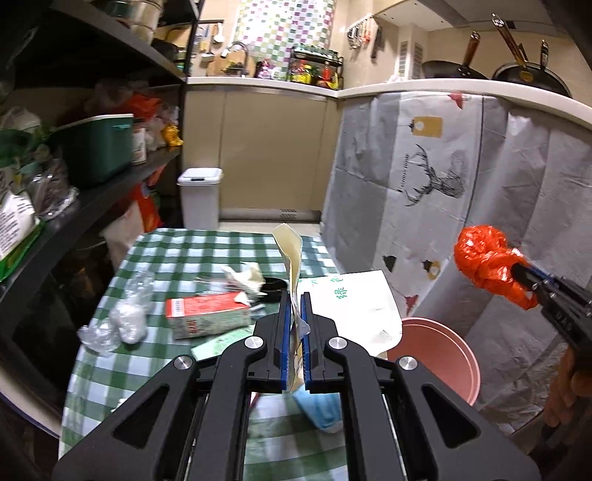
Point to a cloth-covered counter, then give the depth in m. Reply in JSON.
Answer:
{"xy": [462, 177], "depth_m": 0.427}

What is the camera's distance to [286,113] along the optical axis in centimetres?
106.3

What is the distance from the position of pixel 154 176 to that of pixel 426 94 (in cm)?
98.5

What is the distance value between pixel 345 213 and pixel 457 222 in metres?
0.601

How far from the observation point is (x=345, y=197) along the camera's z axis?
1019mm

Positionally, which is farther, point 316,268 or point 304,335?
point 316,268

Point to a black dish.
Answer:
(275, 286)

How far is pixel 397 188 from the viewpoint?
657mm

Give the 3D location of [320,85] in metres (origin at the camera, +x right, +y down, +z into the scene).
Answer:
(0.174, -1.125, 1.366)

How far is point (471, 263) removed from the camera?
0.193m

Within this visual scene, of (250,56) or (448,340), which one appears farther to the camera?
(250,56)

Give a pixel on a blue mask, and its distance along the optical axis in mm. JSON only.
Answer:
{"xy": [318, 411], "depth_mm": 202}

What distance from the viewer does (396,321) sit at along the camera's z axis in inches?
5.88

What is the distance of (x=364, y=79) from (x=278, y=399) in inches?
62.54

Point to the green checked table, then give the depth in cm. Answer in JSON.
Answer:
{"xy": [192, 248], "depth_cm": 48.8}

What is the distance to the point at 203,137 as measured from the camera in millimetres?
1012

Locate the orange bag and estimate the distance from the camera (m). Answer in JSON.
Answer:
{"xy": [488, 262], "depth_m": 0.175}

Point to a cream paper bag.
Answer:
(291, 252)

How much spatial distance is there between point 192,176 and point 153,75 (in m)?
0.506

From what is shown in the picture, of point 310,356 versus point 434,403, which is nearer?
point 434,403

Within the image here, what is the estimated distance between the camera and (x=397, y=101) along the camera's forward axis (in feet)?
1.961

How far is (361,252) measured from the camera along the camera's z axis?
889 millimetres

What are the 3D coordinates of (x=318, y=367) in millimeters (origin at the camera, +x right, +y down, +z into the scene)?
(7, 43, 70)
